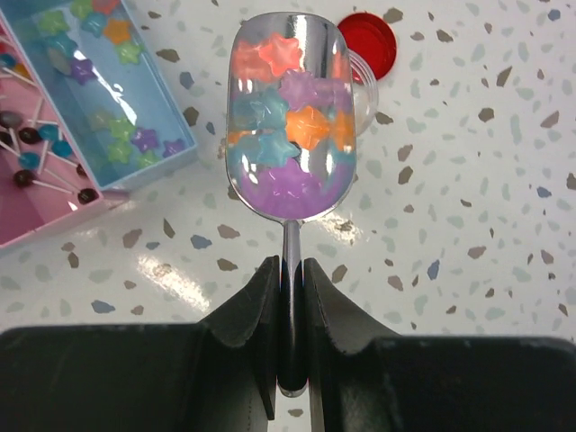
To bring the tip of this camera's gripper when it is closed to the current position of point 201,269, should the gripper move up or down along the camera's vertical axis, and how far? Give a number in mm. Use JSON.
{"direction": "down", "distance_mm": 26}

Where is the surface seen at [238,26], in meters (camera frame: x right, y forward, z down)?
(-0.051, 0.318, -0.176)

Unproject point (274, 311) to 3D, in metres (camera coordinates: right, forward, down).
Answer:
(-0.006, 0.108, 0.027)

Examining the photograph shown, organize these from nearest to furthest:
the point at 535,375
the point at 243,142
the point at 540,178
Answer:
1. the point at 535,375
2. the point at 243,142
3. the point at 540,178

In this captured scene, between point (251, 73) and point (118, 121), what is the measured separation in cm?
20.5

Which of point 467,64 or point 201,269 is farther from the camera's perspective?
point 467,64

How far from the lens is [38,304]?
30.2 centimetres

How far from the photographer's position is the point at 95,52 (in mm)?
296

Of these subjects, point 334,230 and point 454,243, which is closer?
point 334,230

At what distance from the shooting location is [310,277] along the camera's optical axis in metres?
0.116

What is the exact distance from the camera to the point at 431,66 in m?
0.355

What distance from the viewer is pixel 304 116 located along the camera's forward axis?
143 mm

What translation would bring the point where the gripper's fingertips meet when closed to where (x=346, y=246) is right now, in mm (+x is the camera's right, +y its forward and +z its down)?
(51, 200, 6)

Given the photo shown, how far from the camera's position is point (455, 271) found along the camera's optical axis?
0.373 metres

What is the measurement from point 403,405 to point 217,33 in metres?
0.350

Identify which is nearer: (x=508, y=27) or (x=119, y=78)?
(x=119, y=78)

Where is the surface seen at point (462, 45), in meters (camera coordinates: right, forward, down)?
(0.172, 0.360, -0.181)

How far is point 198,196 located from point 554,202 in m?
0.384

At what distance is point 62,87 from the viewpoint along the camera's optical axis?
0.911 ft

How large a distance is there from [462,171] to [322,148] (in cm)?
27.7

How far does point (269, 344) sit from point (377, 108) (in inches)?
12.21

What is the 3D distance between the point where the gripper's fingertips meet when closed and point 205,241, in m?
0.193

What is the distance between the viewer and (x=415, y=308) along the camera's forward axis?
0.366 metres

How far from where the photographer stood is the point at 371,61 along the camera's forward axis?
0.341 metres

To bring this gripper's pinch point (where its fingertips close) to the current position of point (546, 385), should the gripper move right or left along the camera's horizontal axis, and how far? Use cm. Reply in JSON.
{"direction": "right", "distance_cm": 2.4}

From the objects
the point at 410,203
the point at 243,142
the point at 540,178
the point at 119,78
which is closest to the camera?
the point at 243,142

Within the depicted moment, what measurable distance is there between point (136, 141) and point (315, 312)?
10.70 inches
